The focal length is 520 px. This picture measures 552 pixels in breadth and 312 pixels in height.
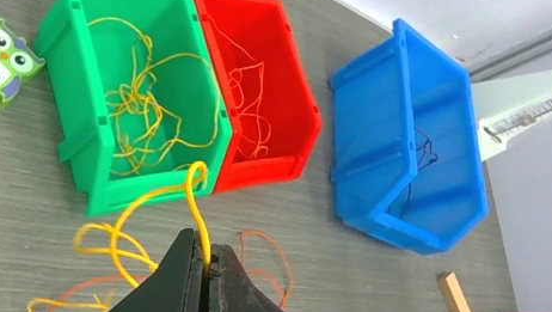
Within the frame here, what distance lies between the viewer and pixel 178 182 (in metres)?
0.420

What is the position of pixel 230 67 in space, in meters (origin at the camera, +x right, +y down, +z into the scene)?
(-0.051, -0.094, 0.556)

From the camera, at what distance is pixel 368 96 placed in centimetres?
63.4

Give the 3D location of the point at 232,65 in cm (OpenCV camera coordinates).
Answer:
(-4.8, -9.6, 55.6)

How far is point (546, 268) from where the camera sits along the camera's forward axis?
880mm

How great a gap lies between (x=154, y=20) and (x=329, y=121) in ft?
0.915

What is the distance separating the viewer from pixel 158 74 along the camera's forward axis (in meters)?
0.464

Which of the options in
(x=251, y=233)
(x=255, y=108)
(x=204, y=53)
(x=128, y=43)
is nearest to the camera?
(x=204, y=53)

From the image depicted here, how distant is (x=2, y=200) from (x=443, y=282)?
57.1cm

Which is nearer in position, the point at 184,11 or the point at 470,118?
the point at 184,11

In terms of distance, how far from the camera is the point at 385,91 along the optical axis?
61.3 cm

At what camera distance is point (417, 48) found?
0.664 m

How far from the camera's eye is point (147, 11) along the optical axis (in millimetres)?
448

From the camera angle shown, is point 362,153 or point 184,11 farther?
point 362,153

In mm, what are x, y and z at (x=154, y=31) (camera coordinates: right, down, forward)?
(-111, -112, 464)

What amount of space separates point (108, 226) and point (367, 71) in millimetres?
383

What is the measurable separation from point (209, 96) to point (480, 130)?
0.529 m

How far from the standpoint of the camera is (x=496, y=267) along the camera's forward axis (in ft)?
2.786

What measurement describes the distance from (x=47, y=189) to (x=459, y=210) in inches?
18.64

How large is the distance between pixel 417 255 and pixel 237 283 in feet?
2.116

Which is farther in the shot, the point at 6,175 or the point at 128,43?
the point at 128,43

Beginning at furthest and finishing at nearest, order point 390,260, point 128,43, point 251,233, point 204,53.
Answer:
point 390,260 → point 251,233 → point 128,43 → point 204,53

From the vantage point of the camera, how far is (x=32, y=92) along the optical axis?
40.0cm
